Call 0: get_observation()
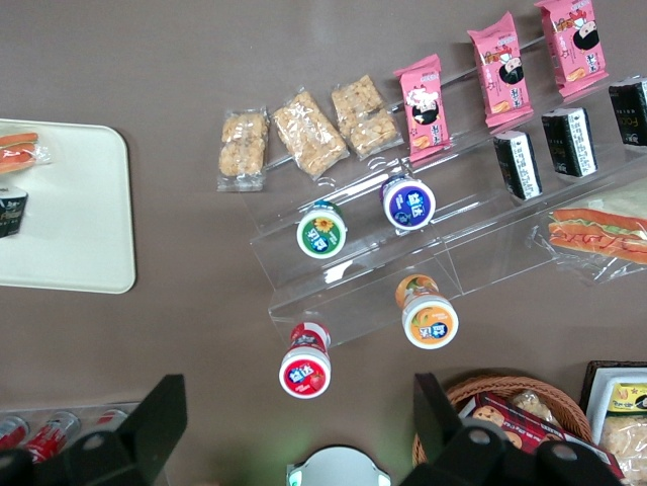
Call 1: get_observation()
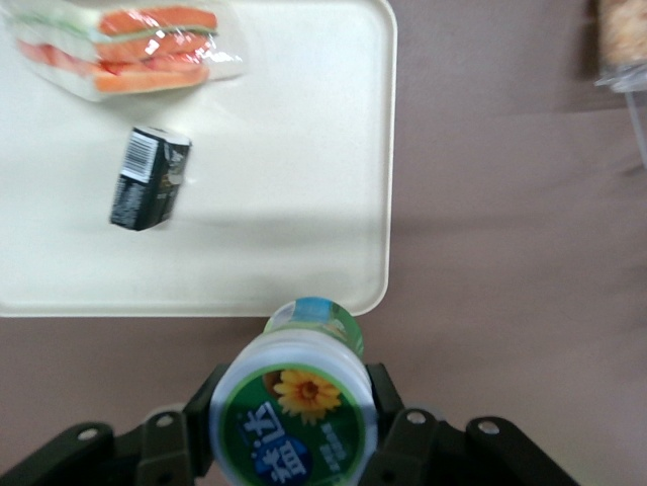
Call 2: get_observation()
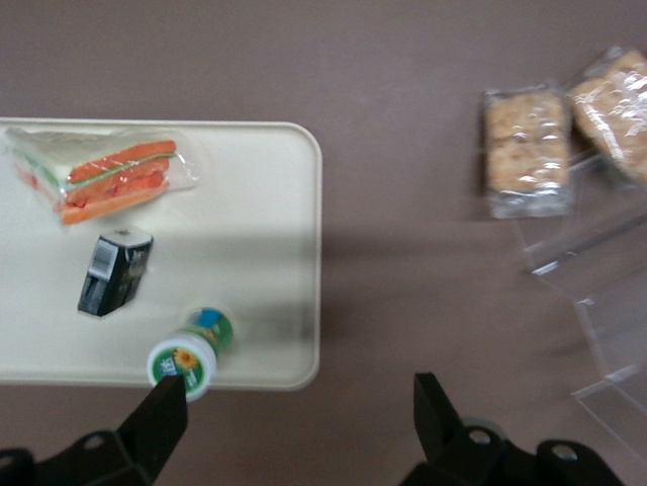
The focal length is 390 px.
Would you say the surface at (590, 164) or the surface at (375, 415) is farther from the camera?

The surface at (375, 415)

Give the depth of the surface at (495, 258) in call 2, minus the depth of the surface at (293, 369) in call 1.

11 inches

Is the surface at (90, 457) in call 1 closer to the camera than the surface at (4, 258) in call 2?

Yes

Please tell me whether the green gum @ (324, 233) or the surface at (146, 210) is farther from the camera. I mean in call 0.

The surface at (146, 210)

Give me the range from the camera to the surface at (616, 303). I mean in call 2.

Approx. 16 inches

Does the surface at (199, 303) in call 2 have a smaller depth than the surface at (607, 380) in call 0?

Yes

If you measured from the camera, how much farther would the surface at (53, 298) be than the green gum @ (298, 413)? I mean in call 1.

Approx. 9 inches

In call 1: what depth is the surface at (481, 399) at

Approx. 15 inches

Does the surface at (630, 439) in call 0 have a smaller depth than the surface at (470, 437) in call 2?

No

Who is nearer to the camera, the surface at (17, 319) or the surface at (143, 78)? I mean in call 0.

The surface at (143, 78)

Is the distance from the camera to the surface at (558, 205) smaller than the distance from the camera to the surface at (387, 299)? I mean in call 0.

Yes

